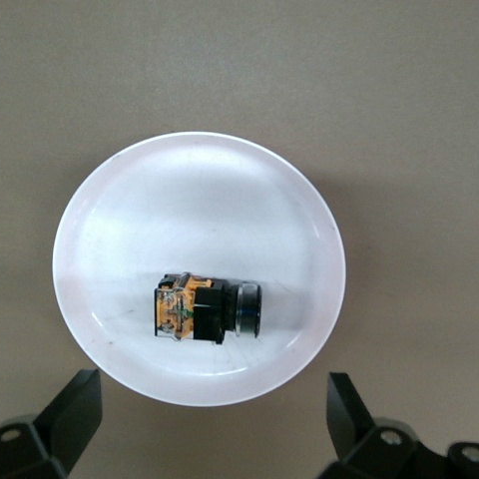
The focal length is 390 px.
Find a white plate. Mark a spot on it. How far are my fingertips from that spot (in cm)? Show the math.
Where the fingertips would meet: at (217, 381), depth ≈ 16.4 cm
White plate: at (202, 180), depth ≈ 24.4 cm
Forward = object depth − fingertip depth = 24.4 − 16.4 = 8.0 cm
Right of the fingertips ≈ -1.5 cm
Down from the fingertips ≈ -9.8 cm
Straight-line distance = √(forward² + right² + down²) = √(8.0² + (-1.5)² + (-9.8)²) = 12.7 cm
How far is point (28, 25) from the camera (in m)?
0.224
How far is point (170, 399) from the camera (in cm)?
27.0
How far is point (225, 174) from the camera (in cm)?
24.2
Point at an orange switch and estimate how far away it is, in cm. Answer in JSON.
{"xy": [207, 307], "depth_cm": 23.8}
